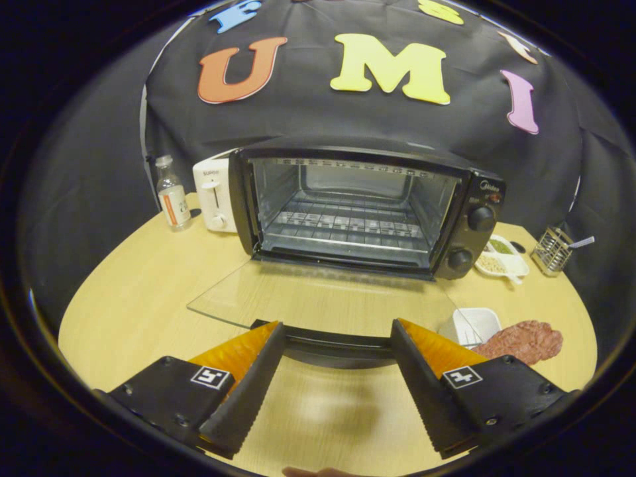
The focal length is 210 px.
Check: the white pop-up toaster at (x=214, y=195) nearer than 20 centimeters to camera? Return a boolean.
false
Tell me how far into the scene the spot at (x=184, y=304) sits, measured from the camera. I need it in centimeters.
Roughly 25.5 centimeters.
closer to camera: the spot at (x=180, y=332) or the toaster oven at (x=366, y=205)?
That would be the spot at (x=180, y=332).
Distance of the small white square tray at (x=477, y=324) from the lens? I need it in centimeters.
18.9 centimeters, roughly.
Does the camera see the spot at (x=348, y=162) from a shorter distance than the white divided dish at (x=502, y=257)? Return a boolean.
true
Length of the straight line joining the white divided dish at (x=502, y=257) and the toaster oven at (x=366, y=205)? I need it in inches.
My estimate is 12.4 inches.
